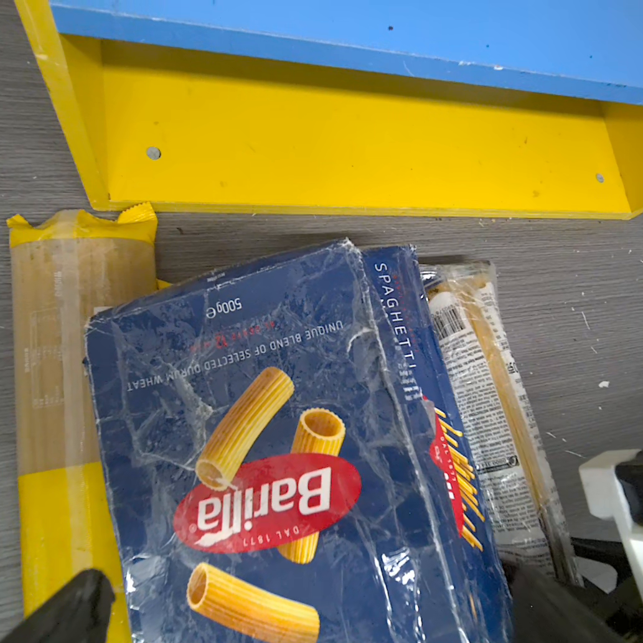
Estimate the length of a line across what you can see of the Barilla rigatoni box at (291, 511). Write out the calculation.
Actual size ~ 14.9 cm
Endpoints: (118, 541), (446, 486)
Size in the image = sqrt((446 - 118)**2 + (541 - 486)**2) = 333 px
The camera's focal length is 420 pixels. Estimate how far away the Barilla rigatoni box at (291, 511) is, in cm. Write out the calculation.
Depth = focal length * actual size / size in the image = 420 * 14.9 / 333 = 18.8 cm
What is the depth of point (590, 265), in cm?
40.5
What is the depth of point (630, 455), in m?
0.226
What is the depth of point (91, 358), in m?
0.201
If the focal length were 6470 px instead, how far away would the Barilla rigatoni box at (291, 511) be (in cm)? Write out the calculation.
Depth = focal length * actual size / size in the image = 6470 * 14.9 / 333 = 289.5 cm
